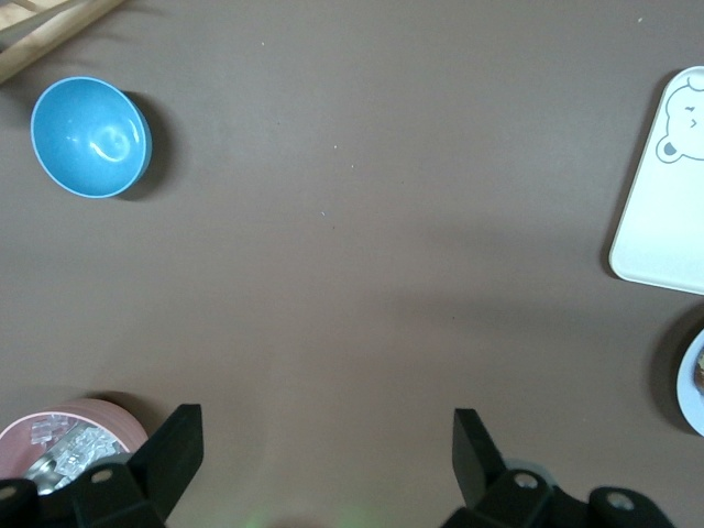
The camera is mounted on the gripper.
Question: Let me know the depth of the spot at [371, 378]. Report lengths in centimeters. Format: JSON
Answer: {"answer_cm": 60.7}

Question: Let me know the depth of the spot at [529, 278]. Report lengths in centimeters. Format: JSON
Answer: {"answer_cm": 57.1}

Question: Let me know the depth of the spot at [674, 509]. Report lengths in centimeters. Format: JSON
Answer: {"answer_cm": 64.6}

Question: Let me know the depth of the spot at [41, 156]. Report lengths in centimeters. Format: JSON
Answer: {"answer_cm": 49.2}

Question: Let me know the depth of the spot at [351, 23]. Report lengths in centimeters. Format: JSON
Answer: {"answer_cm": 50.8}

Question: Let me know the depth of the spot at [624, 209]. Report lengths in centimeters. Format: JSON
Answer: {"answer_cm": 54.7}

